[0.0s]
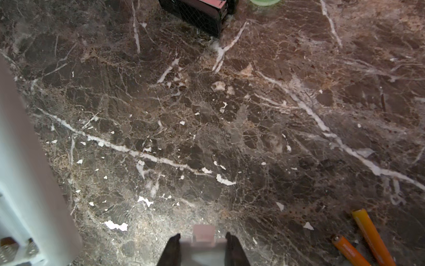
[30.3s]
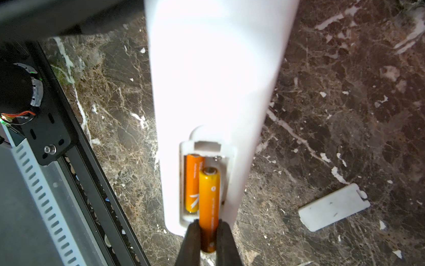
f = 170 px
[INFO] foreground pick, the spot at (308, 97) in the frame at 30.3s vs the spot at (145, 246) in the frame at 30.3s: spot at (308, 97) in the frame at 30.3s
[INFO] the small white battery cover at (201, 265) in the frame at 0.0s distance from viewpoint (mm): 82
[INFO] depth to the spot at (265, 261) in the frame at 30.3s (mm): 195
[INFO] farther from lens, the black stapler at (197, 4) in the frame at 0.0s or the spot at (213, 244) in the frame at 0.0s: black stapler at (197, 4) in the frame at 0.0s
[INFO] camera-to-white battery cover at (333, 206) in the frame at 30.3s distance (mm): 174
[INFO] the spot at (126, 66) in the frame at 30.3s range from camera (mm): 218
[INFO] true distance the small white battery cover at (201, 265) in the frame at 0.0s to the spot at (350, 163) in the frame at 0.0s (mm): 166
